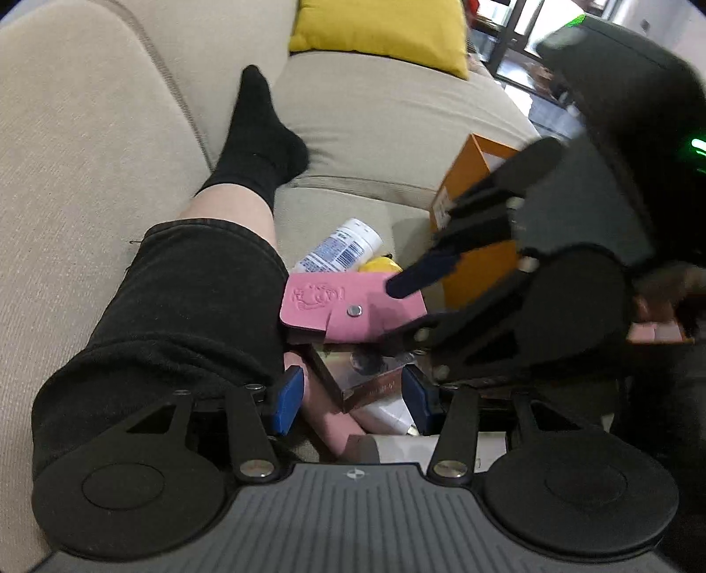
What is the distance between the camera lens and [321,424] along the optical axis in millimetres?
196

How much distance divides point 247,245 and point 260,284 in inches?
1.26

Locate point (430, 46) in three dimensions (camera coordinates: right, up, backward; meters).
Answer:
(0.174, 0.572, -0.566)

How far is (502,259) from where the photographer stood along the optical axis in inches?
8.59

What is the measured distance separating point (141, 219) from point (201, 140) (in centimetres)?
14.8

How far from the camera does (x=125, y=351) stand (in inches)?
4.51

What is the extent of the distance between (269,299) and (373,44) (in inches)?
26.54

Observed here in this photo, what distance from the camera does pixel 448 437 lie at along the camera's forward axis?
0.237 feet

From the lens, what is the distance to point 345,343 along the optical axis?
0.656 feet

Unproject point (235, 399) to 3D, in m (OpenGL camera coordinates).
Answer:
(-0.035, -0.029, -0.090)

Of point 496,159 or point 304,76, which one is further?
point 304,76

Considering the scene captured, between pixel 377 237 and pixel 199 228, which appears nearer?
pixel 199 228

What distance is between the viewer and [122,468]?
0.164 ft

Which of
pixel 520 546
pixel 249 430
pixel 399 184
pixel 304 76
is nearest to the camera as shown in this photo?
pixel 520 546

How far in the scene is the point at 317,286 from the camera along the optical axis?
213mm

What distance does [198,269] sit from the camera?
176mm

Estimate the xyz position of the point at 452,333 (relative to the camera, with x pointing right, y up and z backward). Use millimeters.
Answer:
(45, -16, -144)

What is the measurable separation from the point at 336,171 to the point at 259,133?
0.10 metres

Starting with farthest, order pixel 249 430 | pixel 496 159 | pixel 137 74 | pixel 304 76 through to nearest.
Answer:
pixel 304 76 > pixel 496 159 > pixel 137 74 > pixel 249 430

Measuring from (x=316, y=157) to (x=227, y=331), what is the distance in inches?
11.58

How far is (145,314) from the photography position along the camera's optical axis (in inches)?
5.47

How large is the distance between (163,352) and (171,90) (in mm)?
266

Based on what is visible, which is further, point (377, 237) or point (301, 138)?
point (301, 138)
